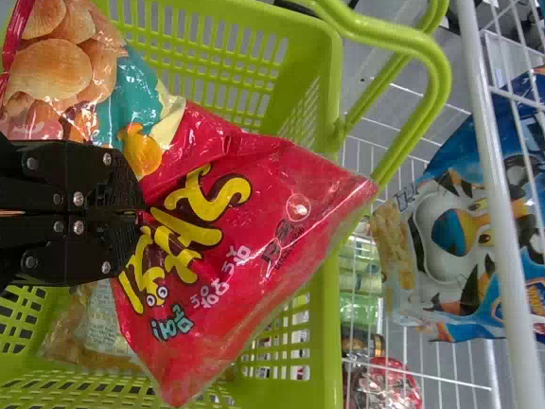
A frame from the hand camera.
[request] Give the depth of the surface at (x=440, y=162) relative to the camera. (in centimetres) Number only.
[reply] 46.0
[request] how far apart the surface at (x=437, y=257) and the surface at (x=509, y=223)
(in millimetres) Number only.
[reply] 217
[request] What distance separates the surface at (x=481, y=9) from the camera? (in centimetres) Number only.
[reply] 228.0
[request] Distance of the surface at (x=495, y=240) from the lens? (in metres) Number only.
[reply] 0.205
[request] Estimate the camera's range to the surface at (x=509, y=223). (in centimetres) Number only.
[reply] 20.4
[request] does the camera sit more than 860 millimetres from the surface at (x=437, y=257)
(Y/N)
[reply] N
